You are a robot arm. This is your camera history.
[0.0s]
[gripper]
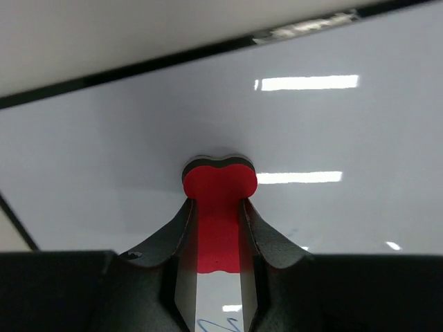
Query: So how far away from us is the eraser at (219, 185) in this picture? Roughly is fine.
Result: About 5 inches
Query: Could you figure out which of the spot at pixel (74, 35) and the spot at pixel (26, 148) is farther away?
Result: The spot at pixel (26, 148)
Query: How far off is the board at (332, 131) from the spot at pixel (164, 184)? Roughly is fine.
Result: About 4 inches
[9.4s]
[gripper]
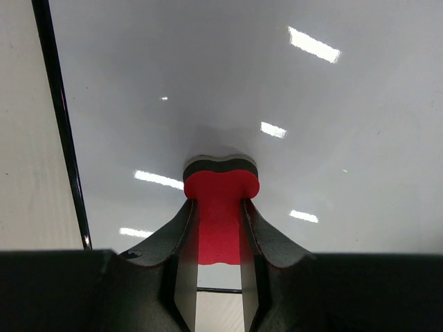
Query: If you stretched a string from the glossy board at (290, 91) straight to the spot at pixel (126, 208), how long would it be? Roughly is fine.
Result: About 5 inches
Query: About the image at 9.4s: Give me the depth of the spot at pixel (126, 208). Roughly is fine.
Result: About 7 inches
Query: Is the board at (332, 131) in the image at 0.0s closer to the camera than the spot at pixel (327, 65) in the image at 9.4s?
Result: No
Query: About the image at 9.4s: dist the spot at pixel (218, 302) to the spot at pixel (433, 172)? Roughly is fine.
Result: About 8 inches
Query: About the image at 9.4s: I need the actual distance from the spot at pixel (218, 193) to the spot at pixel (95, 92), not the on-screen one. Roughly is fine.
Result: About 3 inches
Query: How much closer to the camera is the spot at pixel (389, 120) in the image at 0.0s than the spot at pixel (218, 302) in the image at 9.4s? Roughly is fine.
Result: 4 inches
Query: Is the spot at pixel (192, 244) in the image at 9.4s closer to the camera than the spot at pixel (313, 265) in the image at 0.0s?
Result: No
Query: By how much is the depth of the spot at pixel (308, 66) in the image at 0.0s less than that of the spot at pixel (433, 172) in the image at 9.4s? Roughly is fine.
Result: 1 inch
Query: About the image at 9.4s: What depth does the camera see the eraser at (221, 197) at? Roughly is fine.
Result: About 6 inches
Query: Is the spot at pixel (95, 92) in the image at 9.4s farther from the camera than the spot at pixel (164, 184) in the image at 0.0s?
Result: No
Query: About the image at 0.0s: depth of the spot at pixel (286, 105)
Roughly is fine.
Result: About 5 inches
